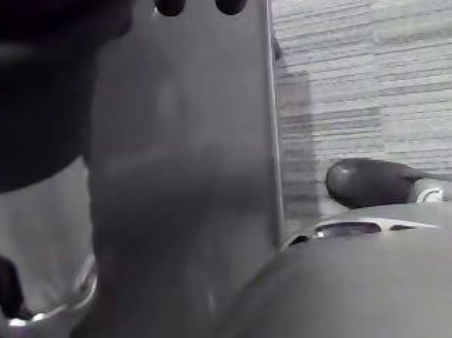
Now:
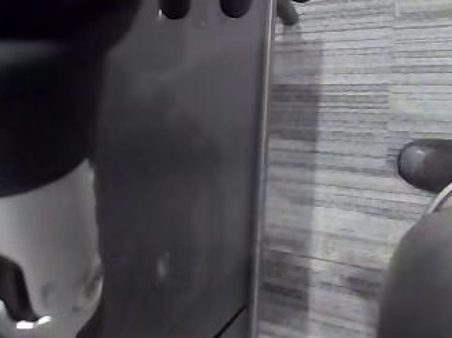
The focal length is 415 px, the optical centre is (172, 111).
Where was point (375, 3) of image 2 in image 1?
[354, 32]
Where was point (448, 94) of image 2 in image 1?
[438, 111]
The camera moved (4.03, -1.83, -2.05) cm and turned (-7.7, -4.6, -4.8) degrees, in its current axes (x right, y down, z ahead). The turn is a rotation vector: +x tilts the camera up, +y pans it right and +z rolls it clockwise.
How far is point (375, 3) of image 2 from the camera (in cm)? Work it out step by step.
Same point in image 1: (354, 32)
Lens distortion: small
Without the rotation = (354, 32) rotated by (7.7, 4.6, 4.8) degrees = (411, -14)
Parallax in x = 411 - 375 = 36 px
Pixels from centre = 411 - 172 = 239 px
Depth = (focal length · move right - pixels from centre · move ahead) / parallax = (415 · 4.03 - 239 · (-2.05)) / 36 = (1672.45 - (-489.95)) / 36 = 2162.4 / 36 = 60.1 cm
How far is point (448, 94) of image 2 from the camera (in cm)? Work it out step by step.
Same point in image 1: (438, 111)
Lens distortion: small
Without the rotation = (438, 111) rotated by (7.7, 4.6, 4.8) degrees = (491, 79)
Parallax in x = 491 - 448 = 43 px
Pixels from centre = 491 - 172 = 319 px
Depth = (focal length · move right - pixels from centre · move ahead) / parallax = (415 · 4.03 - 319 · (-2.05)) / 43 = (1672.45 - (-653.95)) / 43 = 2326.4 / 43 = 54.1 cm
